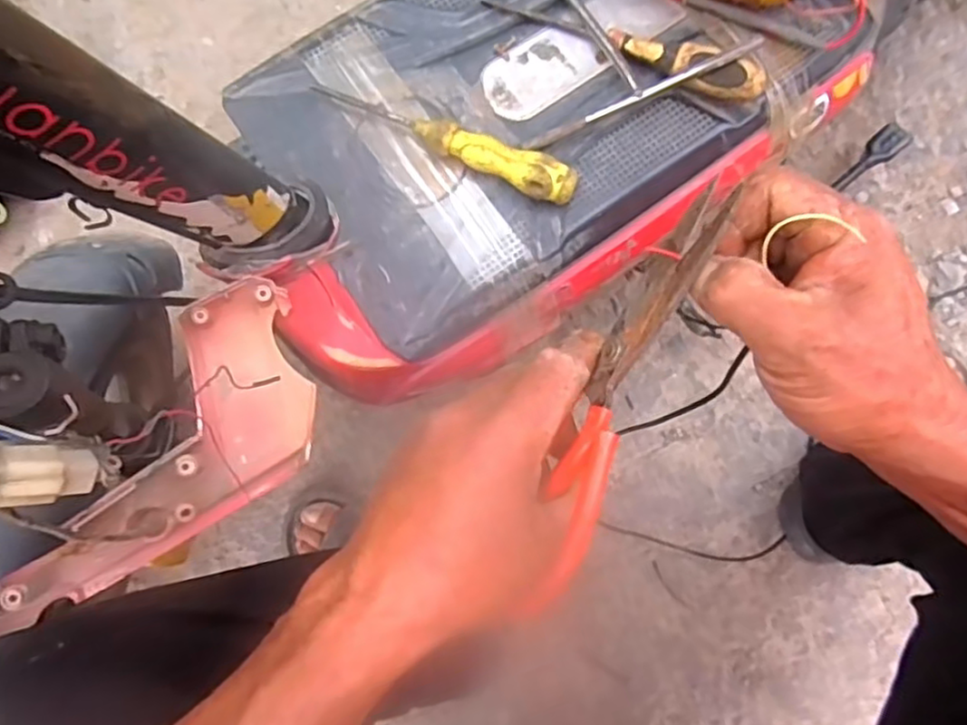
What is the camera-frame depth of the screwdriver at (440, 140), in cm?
47.9
